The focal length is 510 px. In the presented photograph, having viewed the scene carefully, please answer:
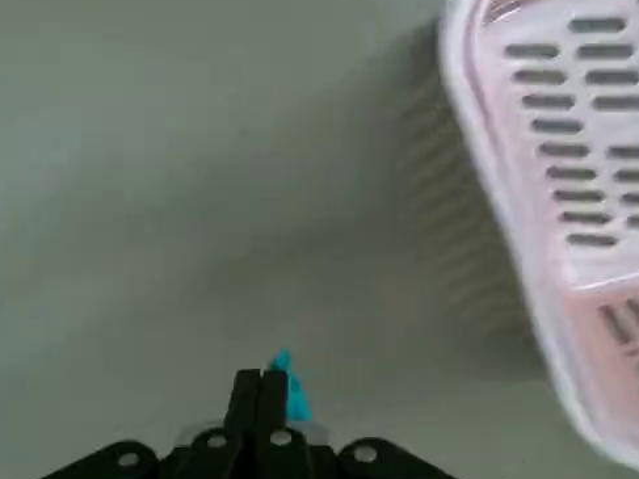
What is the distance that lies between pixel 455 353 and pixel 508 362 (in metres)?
0.043

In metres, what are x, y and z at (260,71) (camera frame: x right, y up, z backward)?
(-0.046, 0.129, -0.382)

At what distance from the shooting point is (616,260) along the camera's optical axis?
38.9 centimetres

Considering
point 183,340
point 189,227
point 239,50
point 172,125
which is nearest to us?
point 239,50

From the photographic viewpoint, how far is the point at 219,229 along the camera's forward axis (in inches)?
17.31

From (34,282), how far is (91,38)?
0.254 meters

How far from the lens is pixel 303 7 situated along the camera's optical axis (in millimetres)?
359

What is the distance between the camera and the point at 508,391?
44.8 centimetres

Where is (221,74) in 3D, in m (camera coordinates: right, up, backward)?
(-0.077, 0.130, -0.388)

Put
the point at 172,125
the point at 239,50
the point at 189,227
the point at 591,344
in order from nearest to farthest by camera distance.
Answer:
the point at 591,344 → the point at 239,50 → the point at 172,125 → the point at 189,227

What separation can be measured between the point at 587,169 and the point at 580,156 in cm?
1.1

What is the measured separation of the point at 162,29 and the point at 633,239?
1.272 ft

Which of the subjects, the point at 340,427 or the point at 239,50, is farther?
the point at 340,427

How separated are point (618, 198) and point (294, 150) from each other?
23.9cm

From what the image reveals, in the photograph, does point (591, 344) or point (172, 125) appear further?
point (172, 125)

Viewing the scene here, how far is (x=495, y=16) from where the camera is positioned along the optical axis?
13.30 inches

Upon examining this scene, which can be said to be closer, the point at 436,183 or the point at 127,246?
the point at 436,183

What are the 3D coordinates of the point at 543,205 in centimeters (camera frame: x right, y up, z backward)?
(16.4, 2.6, -38.0)

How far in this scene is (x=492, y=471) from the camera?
482mm

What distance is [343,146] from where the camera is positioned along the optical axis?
0.393 metres

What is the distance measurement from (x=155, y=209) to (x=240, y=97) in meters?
0.130

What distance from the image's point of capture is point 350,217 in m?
0.414

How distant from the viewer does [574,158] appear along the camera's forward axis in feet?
1.198
